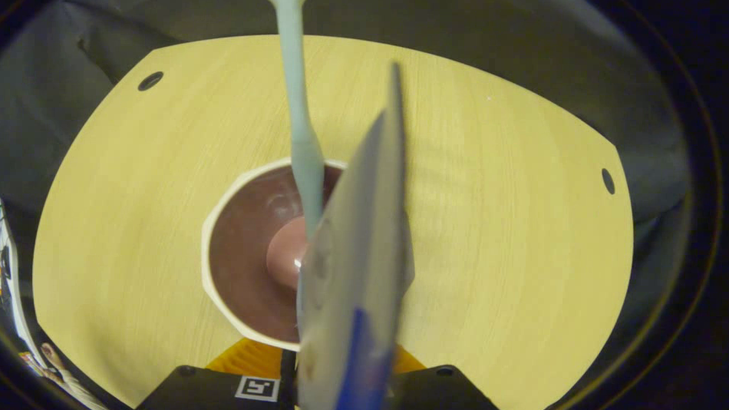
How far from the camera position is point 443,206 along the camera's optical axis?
19.0cm

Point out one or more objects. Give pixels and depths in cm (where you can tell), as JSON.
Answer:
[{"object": "toothpaste", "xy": [355, 291]}, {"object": "toothbrush", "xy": [294, 77]}, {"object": "cup", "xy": [225, 231], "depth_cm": 8.7}]

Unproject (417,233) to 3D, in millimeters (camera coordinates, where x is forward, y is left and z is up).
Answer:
(181, -40, -24)

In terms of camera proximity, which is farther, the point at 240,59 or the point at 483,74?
the point at 483,74

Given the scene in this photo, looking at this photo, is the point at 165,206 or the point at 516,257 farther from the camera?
the point at 516,257

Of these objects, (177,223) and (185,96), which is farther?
(185,96)

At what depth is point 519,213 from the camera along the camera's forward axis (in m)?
0.196

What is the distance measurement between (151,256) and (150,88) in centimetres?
26.4

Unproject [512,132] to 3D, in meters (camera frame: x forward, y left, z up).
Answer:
(0.225, -0.167, 0.088)

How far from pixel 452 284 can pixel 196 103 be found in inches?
12.21

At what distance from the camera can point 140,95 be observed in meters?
0.196

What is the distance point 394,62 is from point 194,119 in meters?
0.230

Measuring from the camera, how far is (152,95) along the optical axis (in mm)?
197

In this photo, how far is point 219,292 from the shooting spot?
2.95 inches

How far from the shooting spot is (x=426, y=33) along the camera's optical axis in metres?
0.256

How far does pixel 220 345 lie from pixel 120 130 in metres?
0.306

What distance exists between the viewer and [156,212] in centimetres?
15.8

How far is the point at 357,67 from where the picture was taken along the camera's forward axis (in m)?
0.229
